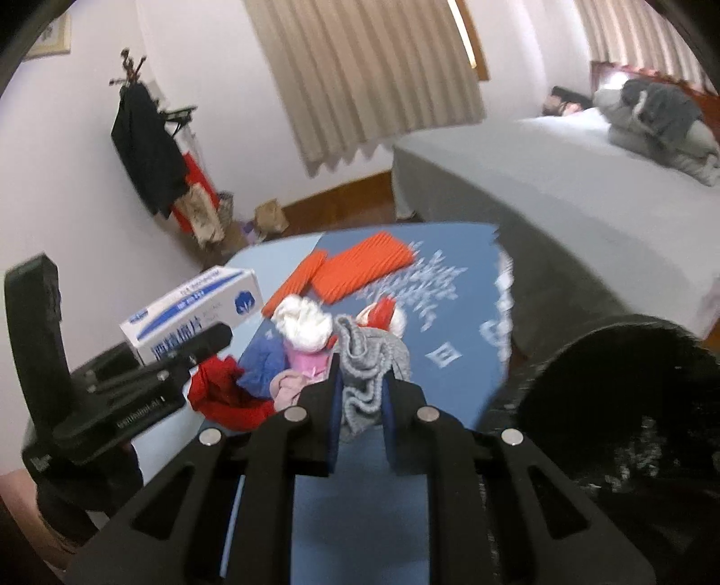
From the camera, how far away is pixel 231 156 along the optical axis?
5.938 ft

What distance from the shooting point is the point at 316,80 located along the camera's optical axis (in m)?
1.521

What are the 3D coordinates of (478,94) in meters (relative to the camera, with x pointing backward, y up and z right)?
(-1.645, 1.620, 0.940)

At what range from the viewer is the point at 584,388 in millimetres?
198

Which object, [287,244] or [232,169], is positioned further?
[232,169]

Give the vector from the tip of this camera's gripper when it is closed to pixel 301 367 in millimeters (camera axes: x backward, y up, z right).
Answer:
(-155, -41, -66)

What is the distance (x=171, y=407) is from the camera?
10.4cm

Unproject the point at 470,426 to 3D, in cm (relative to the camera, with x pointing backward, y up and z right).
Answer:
(-19.9, -11.0, 9.1)

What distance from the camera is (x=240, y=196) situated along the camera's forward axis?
203.1 centimetres

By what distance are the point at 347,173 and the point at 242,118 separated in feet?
3.181

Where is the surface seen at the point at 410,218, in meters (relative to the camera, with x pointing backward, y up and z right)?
(-1.672, 0.479, 0.307)

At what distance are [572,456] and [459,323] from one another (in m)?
0.206

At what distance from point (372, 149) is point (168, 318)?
2.175 meters

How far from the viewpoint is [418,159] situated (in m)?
1.189

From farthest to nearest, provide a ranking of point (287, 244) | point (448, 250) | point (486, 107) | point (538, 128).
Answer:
point (486, 107) > point (538, 128) > point (287, 244) > point (448, 250)

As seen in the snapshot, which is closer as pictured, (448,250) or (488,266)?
(488,266)

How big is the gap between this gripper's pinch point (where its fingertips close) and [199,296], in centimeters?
12.3

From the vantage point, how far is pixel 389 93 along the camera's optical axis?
5.407 feet

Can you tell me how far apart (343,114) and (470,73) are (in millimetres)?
1107

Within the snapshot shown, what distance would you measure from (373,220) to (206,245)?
111.4 cm

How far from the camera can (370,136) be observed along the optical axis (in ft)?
6.041

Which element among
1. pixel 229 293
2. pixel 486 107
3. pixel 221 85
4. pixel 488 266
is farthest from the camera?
pixel 486 107

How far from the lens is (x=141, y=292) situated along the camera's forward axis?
43.01 inches

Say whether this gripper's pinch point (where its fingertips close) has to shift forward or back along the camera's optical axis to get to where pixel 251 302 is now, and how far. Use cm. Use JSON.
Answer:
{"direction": "forward", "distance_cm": 6.3}

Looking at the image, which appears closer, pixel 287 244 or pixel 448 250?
pixel 448 250

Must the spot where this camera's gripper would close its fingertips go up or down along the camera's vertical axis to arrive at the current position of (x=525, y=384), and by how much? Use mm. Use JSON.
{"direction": "down", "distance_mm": 37}

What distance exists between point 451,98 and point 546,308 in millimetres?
1972
